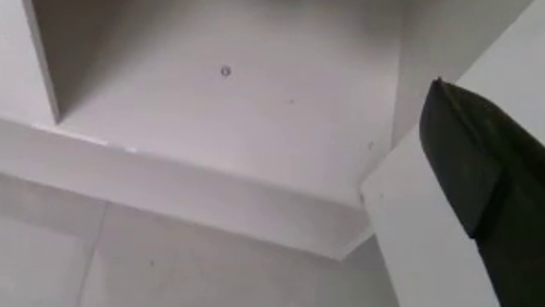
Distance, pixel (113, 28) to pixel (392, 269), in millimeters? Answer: 279 mm
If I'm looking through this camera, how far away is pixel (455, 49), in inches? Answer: Maybe 16.1 in.
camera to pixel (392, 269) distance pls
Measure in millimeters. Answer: It's 435 mm away.
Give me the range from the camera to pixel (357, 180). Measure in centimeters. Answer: About 46.5 cm.
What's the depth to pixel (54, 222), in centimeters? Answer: Looks like 56.5 cm.
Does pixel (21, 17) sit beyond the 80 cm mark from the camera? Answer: no
